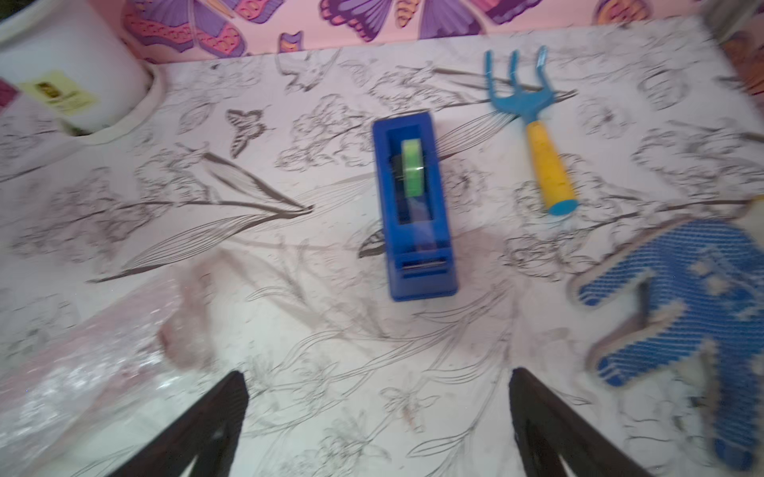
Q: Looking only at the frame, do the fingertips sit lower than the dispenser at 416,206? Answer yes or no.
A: Yes
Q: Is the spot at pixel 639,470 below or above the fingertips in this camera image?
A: Below
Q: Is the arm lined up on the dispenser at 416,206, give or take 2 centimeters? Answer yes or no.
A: No
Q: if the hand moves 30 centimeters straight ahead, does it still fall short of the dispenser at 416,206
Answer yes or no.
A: No
